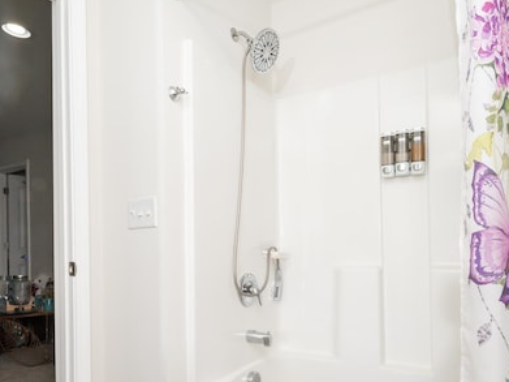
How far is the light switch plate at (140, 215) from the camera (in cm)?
143.8
